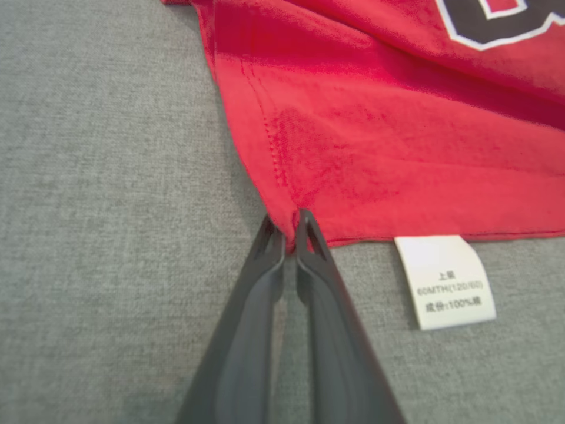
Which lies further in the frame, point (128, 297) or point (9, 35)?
point (9, 35)

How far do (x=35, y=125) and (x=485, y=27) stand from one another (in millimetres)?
191

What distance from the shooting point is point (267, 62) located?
0.425 feet

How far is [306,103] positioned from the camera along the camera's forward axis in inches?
4.69

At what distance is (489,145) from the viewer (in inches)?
4.98

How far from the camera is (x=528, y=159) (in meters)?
0.129

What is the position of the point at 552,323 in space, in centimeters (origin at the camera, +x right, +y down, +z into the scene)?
(10.0, 4.1, 10.4)

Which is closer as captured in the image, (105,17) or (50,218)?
(50,218)

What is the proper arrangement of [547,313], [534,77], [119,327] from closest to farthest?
[119,327] → [547,313] → [534,77]

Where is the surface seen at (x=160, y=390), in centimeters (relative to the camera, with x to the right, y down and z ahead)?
(-3.1, 4.6, 7.4)

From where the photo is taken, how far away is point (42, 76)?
0.106 meters

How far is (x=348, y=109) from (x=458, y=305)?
8.5cm

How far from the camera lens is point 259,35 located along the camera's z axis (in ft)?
0.407

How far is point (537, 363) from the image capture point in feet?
0.319

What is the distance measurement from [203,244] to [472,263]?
0.092 metres

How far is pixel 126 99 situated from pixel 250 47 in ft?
0.191

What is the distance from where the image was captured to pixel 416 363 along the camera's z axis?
89 millimetres

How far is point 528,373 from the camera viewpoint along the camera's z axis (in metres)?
0.095

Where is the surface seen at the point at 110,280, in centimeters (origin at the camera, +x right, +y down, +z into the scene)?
(-4.9, 2.0, 8.1)

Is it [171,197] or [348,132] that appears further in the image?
[348,132]

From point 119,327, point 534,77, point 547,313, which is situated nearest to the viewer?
point 119,327

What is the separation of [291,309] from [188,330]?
30 mm

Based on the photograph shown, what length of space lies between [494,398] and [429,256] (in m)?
0.048
